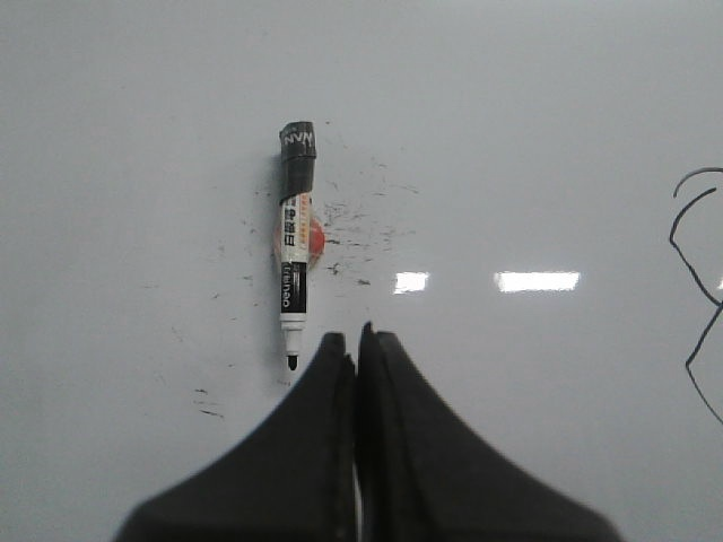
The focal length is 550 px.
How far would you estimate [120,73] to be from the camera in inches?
13.51

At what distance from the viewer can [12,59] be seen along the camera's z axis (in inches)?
13.50

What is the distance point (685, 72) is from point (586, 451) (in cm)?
24.0

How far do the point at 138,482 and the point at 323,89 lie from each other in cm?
25.6

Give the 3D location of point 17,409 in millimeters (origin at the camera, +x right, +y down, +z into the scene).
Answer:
(-198, 94, 320)

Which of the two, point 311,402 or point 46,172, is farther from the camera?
point 46,172

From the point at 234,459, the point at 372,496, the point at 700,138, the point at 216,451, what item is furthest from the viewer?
the point at 700,138

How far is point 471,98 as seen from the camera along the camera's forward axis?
34.6 centimetres

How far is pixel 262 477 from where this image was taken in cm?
6.4

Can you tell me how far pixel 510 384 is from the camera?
326mm

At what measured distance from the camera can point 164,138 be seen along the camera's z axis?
33.9 cm

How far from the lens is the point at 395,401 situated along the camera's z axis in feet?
0.29

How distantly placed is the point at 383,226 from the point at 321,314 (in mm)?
65

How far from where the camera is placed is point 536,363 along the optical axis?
1.075 ft

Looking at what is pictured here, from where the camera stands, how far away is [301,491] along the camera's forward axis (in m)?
0.06

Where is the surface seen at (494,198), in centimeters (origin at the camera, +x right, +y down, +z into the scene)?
(8.0, -2.9, 33.8)

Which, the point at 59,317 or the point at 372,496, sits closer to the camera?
the point at 372,496

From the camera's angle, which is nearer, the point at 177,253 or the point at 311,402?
the point at 311,402

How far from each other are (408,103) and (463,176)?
5.7cm

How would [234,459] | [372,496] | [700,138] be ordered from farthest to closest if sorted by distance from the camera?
[700,138], [372,496], [234,459]

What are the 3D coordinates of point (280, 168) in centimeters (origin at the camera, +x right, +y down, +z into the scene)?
(-5.0, -4.7, 33.7)

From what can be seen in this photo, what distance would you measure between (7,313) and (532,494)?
0.35 meters

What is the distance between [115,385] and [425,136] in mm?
235
